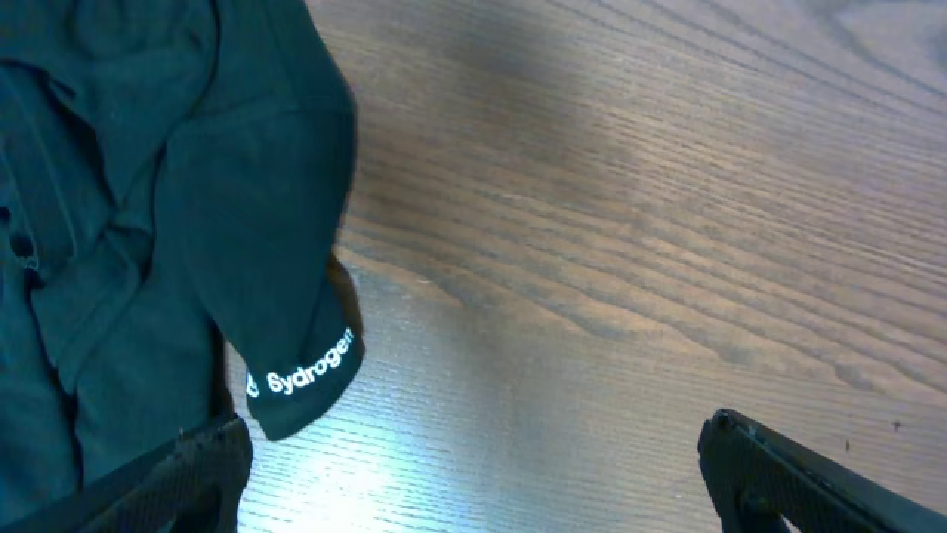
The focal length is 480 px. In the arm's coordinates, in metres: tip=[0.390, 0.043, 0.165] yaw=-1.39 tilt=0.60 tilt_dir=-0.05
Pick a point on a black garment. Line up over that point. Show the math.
Black garment: at (179, 111)
Where the gripper would land: (426, 366)
Gap right in the picture ≈ -0.130 m
Gap up in the picture ≈ 0.129 m
Picture right, in the arm's axes = (cos(yaw), sin(yaw)) = (cos(-1.39), sin(-1.39)) = (0.180, -0.984)
Picture up, in the arm's axes = (-sin(yaw), cos(yaw)) = (0.984, 0.180)
Move = gap right × picture right + gap up × picture up = -0.130 × (0.180, -0.984) + 0.129 × (0.984, 0.180) = (0.104, 0.151) m
New position = tip + move = (0.390, 0.043) + (0.104, 0.151) = (0.494, 0.194) m
Length of the move = √(0.104² + 0.151²) = 0.183 m
Lined up already (within 0.02 m)? 0.183 ≥ 0.02, so no
